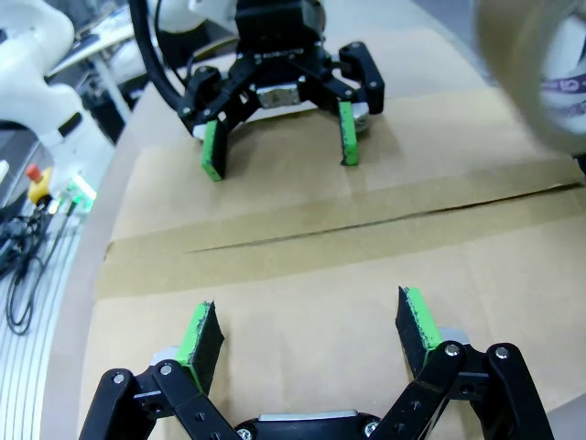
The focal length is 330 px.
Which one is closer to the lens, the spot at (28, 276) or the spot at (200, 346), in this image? The closer one is the spot at (200, 346).
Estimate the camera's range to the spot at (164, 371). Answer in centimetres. About 9.2 centimetres.
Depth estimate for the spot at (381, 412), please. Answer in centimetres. Approximately 11.9 centimetres.
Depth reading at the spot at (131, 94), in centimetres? It's about 163.8 centimetres away.
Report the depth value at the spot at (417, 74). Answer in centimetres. Approximately 45.6 centimetres.
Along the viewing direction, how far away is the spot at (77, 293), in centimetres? Maybe 32.1 centimetres.
